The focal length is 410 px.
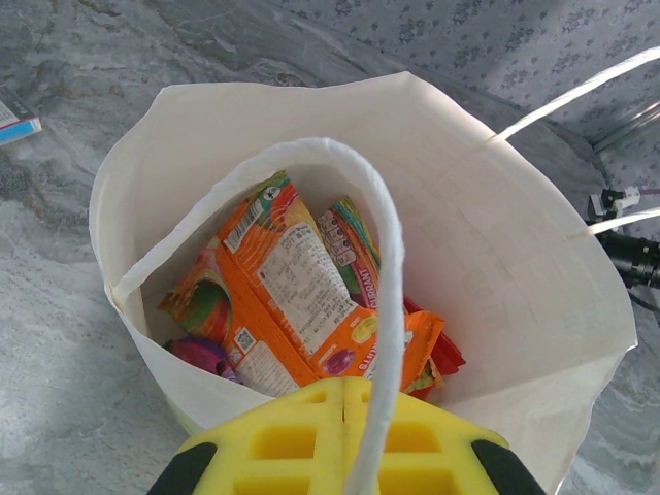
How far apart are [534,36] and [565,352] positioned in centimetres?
63.5

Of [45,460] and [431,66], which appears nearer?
[45,460]

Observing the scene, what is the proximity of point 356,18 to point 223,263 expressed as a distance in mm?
529

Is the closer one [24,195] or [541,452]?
[541,452]

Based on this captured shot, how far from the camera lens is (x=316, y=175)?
25.5cm

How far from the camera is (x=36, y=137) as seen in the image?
0.35 metres

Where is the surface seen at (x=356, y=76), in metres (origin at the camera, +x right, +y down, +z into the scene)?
(0.031, -0.251, 0.590)

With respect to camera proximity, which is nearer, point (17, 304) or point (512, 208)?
point (512, 208)

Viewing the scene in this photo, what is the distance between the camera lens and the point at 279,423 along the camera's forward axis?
0.232 ft

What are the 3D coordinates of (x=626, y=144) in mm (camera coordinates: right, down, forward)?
(628, -223, 861)

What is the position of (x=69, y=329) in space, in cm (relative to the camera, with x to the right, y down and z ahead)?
(-20.5, 6.3, 30.9)

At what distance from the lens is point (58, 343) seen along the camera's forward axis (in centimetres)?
30.2

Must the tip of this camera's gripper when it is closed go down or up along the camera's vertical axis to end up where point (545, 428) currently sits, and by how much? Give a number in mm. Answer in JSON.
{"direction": "down", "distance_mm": 48}

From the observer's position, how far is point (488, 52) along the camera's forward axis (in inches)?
27.04

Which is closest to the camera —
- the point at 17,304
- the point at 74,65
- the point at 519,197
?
the point at 519,197

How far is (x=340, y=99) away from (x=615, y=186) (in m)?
0.92

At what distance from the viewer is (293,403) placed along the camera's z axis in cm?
7.7

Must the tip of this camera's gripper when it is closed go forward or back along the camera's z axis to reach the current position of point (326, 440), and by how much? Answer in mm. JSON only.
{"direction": "back", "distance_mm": 29}

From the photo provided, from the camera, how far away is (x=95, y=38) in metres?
0.42

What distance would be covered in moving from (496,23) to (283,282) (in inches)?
24.53

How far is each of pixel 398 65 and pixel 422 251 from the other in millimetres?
485

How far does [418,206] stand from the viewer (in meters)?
0.25

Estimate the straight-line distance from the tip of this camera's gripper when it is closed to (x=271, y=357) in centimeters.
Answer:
15.0

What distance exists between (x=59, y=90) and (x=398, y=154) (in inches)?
13.74

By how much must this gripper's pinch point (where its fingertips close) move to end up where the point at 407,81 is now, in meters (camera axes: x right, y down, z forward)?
(0.032, -0.112, 0.093)

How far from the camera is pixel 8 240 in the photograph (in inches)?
12.36

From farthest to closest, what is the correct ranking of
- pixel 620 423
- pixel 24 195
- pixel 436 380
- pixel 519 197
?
pixel 620 423 → pixel 24 195 → pixel 436 380 → pixel 519 197
